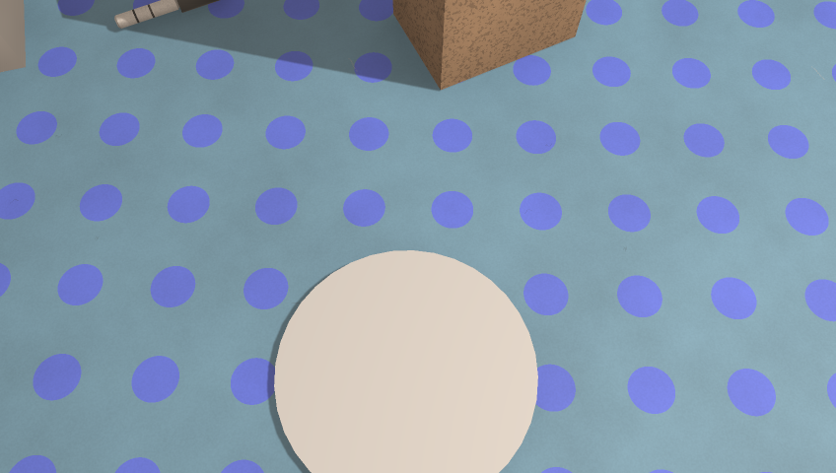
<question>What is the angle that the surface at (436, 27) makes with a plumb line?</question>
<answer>0 degrees</answer>
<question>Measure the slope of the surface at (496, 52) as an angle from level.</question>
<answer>90 degrees</answer>
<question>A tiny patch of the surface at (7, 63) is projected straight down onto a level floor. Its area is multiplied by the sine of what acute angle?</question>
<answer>0 degrees</answer>
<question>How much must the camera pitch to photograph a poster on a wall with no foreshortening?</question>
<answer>65 degrees</answer>
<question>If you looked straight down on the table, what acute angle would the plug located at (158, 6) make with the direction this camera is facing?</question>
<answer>65 degrees</answer>
